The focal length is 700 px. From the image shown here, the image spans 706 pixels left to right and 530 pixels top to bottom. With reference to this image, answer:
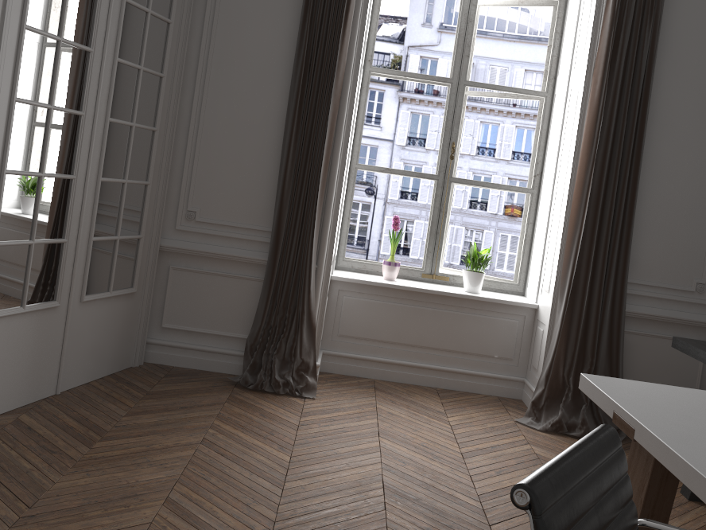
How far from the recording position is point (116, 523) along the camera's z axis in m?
2.66

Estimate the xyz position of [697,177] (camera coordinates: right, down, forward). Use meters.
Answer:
(2.28, -0.58, 4.58)

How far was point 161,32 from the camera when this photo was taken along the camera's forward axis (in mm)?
4158

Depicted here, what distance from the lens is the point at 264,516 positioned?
288 cm

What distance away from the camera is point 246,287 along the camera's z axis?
15.3ft

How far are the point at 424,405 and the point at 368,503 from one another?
1567 mm

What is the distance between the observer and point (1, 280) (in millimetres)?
3328

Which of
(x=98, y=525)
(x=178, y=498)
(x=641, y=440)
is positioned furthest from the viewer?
(x=178, y=498)

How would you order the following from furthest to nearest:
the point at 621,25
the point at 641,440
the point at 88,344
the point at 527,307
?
1. the point at 527,307
2. the point at 621,25
3. the point at 88,344
4. the point at 641,440

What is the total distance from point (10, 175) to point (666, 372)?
4098 millimetres

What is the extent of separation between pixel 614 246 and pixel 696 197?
27.5 inches

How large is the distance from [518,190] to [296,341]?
2040 mm

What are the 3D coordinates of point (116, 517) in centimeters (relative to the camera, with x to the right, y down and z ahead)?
(-87, 92, 270)

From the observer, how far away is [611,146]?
448 cm

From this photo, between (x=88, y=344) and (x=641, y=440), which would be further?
(x=88, y=344)

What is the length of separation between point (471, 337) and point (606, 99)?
1.87 m

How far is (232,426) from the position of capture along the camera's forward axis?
3.79 m

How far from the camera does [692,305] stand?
4671mm

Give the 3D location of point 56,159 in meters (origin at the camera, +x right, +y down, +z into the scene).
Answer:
(-1.49, -0.53, 3.51)

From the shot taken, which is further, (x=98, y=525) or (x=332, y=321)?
(x=332, y=321)

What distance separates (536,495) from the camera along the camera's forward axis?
1085mm

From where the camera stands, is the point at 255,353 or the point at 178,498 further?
the point at 255,353

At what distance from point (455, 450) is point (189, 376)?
172cm
